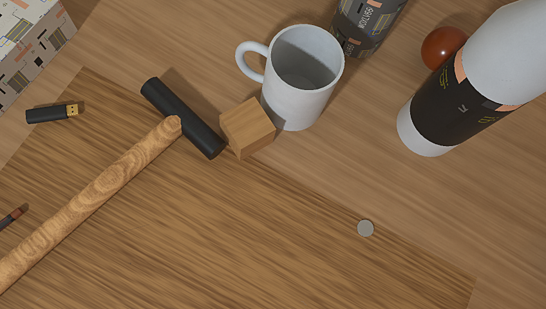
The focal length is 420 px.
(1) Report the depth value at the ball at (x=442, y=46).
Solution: 486 millimeters.
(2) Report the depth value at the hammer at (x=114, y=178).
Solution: 428 millimeters.
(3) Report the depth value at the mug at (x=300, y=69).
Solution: 494 millimeters.
